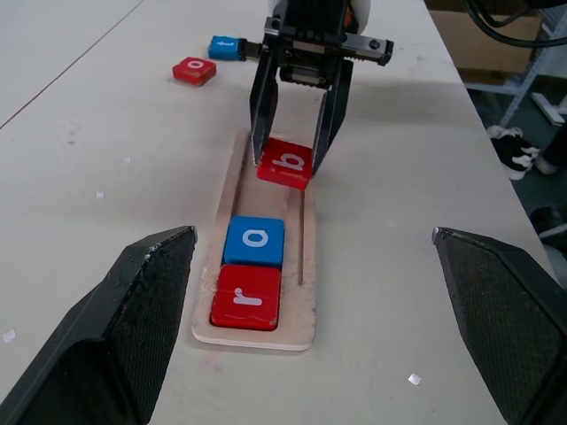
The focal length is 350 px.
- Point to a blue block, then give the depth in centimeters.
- (226, 46), 35 cm
